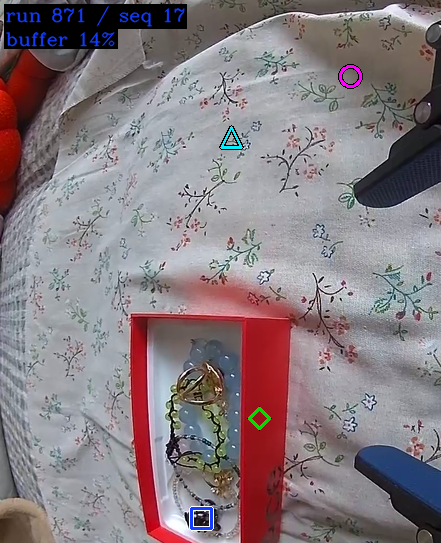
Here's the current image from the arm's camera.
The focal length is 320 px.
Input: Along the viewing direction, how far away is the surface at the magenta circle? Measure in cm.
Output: 18.8
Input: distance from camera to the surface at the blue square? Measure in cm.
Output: 16.8
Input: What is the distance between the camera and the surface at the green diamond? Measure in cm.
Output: 16.4
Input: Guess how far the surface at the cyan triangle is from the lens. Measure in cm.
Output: 24.9
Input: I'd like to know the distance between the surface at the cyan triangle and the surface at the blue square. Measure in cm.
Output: 29.0
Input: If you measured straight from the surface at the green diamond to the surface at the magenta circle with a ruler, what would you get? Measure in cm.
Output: 24.2
